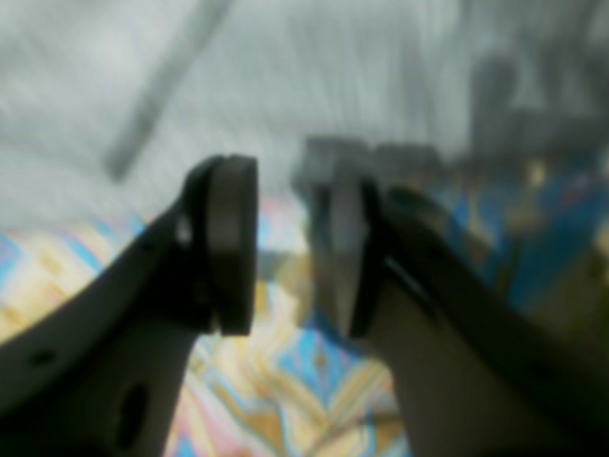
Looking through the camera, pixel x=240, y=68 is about 17.9 centimeters away.
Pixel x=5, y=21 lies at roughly 19.9 centimeters from the camera.
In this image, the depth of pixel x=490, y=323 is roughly 6.6 centimeters.
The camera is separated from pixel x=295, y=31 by 17.5 centimeters.
